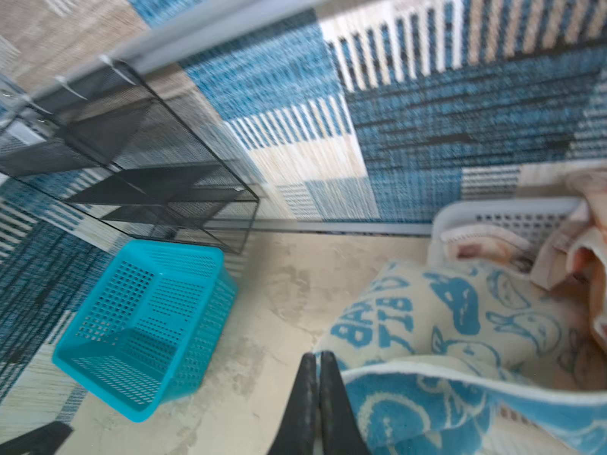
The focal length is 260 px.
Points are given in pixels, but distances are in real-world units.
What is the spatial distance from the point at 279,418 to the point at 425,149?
43.7cm

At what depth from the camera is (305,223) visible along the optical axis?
1.927 feet

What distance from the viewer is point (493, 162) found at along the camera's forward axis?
33.9 cm

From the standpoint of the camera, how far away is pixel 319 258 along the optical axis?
519 mm

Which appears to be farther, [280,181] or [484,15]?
[280,181]

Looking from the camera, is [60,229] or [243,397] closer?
[243,397]

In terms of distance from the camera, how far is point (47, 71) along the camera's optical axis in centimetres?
46.0

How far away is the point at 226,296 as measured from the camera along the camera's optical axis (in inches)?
20.48

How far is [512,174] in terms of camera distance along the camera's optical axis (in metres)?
0.34

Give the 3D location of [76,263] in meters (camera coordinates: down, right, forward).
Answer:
(0.079, -0.538, 0.644)

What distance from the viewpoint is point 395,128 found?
352mm

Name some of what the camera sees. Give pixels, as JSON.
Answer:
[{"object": "blue rabbit towel", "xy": [470, 311]}]

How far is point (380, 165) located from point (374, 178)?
33 millimetres

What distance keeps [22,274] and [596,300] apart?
94.9 centimetres

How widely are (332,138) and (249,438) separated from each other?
1.490 ft

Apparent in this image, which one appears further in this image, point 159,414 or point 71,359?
point 71,359

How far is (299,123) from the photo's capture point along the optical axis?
0.40 m

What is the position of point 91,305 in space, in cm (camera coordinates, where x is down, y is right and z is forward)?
(16.1, -46.8, 59.9)
